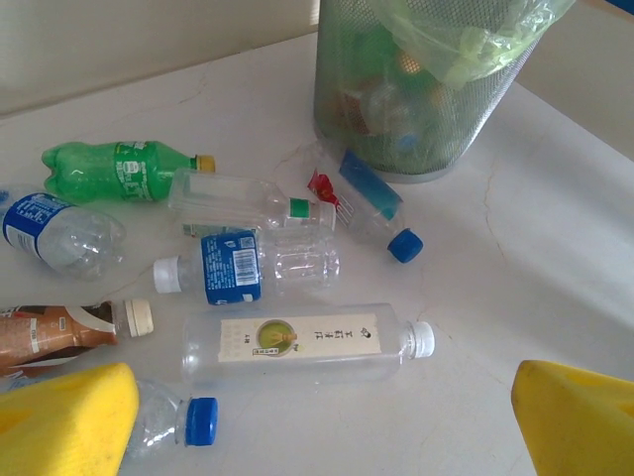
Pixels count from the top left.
**Is the green bottle at pixel <114, 171> most distant from the right or left edge of the photo?**
right

**For the green bottle at pixel <114, 171> to switch to the other side of the gripper, must it move left or right in the camera's view?**
right

**If the camera may only move in a straight line, which of the blue-capped bottle at pixel <371, 208> or the brown-labelled bottle at pixel <59, 332> is the longer trip to bump?**
the blue-capped bottle

**If the cream-labelled bottle at pixel <297, 342> is dragged toward the brown-labelled bottle at pixel <59, 332>, which side of the cream-labelled bottle at pixel <297, 342> trails, right or left?**
right

**If an object sitting exactly at the photo's centre swapped places with the greenish bag at pixel <466, 40>, which way would that object move, left or right?**
right

**If you stood behind the camera looking the way it points, which hand would be on the side of the brown-labelled bottle at pixel <59, 332>: right or left?**
left

